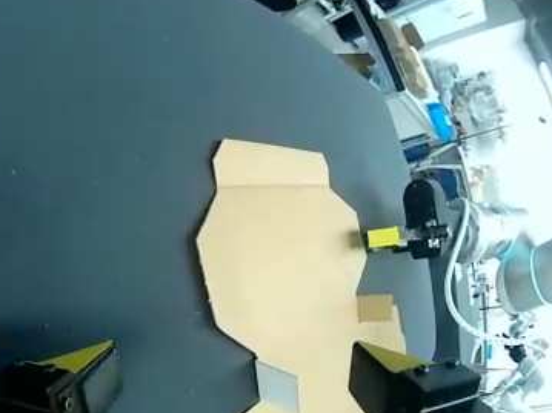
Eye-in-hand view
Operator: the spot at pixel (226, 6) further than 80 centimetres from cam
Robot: No
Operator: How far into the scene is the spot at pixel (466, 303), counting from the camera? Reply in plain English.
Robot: Roughly 129.3 centimetres from the viewpoint.
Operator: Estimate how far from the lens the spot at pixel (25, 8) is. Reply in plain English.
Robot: About 15.0 centimetres.
